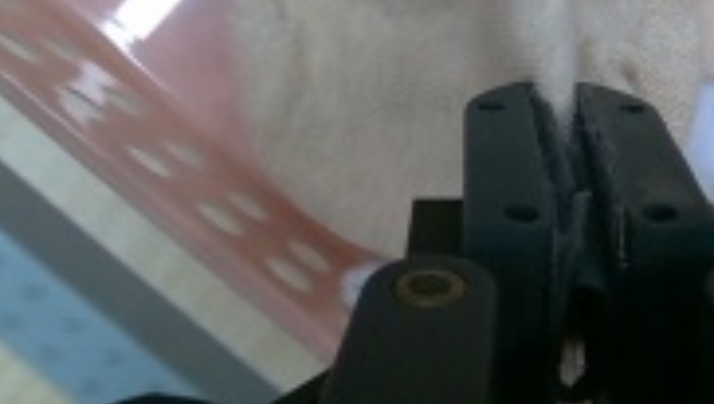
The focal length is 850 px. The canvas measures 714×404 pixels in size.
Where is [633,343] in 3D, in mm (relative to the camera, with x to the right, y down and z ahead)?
(26, 13, 79)

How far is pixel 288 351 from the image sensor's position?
193mm

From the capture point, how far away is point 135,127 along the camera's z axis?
163 millimetres

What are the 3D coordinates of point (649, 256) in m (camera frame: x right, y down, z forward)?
(0.027, 0.005, 0.077)

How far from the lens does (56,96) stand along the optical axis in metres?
0.149

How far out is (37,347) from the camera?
0.107 meters

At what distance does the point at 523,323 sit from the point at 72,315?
0.055 meters

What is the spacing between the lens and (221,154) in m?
0.183

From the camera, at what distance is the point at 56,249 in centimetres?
11.0

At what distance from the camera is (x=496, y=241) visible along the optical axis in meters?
0.080

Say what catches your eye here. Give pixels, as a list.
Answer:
- beige sock (476, 13)

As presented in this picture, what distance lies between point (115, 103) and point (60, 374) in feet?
0.233

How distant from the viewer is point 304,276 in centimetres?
15.4

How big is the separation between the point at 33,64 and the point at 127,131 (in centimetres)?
1.9
